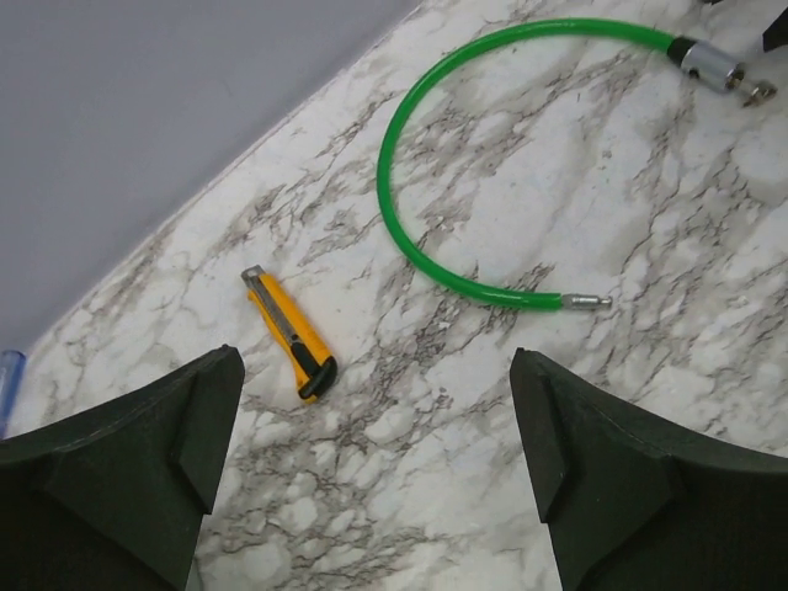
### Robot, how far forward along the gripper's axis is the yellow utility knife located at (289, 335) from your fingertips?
15.1cm.

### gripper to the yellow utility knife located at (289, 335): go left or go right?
Left.

